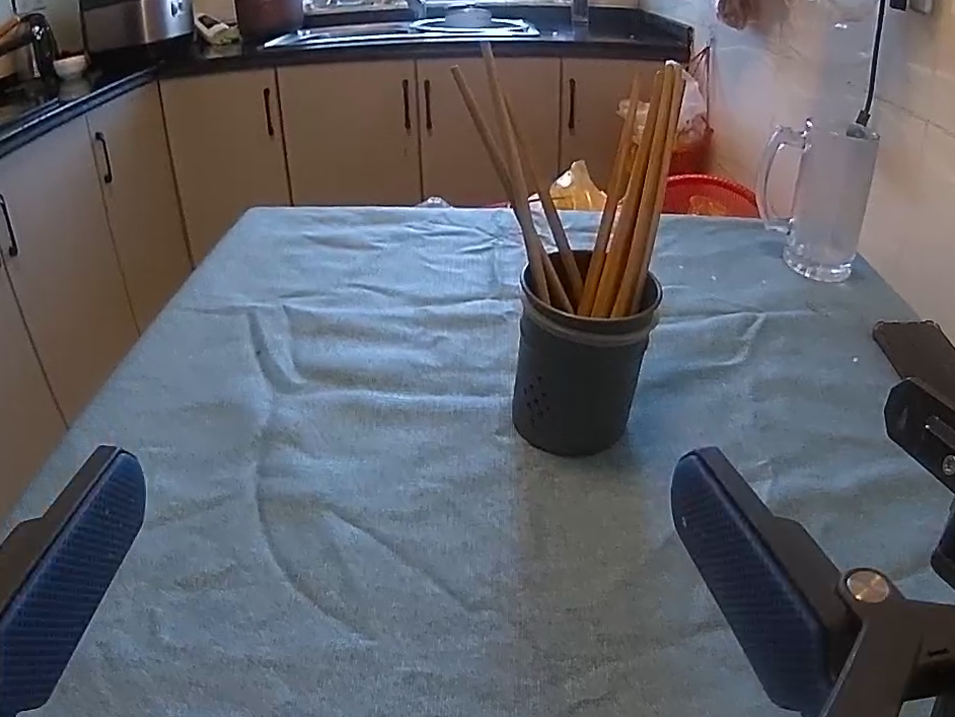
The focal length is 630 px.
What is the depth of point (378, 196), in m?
1.687
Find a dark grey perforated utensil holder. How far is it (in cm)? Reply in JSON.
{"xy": [581, 367], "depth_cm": 32.2}
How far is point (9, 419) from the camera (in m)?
1.012
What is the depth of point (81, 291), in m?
1.275
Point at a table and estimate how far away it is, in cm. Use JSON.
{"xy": [373, 607], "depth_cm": 26.8}
